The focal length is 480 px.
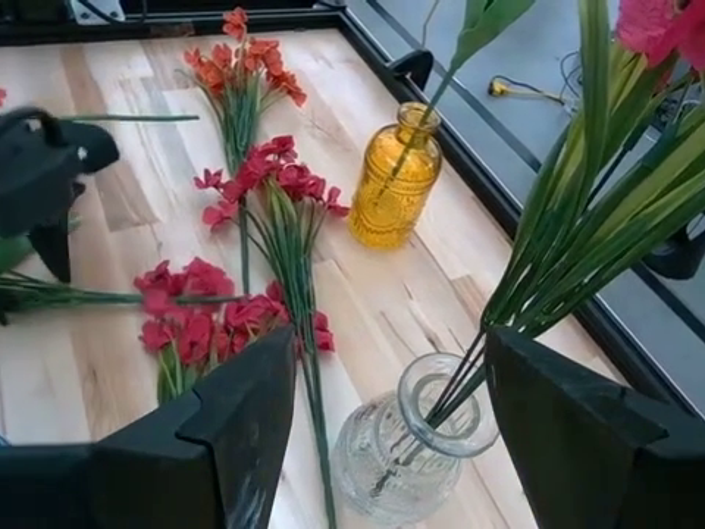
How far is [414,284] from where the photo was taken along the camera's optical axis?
1.414 ft

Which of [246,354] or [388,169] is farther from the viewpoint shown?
[388,169]

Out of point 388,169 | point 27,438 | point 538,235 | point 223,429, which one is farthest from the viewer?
point 388,169

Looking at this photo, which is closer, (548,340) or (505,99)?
(548,340)

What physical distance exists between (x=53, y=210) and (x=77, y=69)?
0.321m

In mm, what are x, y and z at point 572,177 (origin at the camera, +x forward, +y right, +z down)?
(151, 69, -27)

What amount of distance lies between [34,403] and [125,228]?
0.511 ft

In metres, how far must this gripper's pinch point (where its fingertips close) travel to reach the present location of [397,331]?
0.291

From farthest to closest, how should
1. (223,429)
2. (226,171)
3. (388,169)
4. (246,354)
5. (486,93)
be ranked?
(486,93)
(226,171)
(388,169)
(246,354)
(223,429)

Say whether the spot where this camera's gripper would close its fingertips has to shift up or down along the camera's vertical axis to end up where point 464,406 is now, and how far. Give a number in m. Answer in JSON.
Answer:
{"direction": "down", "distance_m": 0.046}

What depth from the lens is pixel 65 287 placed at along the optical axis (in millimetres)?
351

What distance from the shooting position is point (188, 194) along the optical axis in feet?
1.440

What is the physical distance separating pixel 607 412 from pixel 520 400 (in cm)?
2.3

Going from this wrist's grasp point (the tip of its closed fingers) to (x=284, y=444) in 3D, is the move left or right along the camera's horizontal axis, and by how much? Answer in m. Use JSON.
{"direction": "left", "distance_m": 0.023}

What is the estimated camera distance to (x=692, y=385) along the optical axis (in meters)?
1.511

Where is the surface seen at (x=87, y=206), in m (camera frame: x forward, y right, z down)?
(0.408, -0.228, -0.050)

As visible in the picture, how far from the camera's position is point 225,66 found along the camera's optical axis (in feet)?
1.754

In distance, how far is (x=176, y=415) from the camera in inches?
2.55

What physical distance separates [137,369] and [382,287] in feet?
0.674

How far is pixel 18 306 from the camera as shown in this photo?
13.29 inches

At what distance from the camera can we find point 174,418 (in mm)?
64

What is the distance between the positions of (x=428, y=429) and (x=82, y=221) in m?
0.338

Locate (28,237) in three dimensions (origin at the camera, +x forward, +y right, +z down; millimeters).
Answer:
(336, -230, -19)

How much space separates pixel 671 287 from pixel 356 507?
1.906 meters

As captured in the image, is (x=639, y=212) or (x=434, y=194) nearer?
(x=639, y=212)

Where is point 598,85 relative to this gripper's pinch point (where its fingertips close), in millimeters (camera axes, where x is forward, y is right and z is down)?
(23, 58, -69)

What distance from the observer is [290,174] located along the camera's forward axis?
412 mm
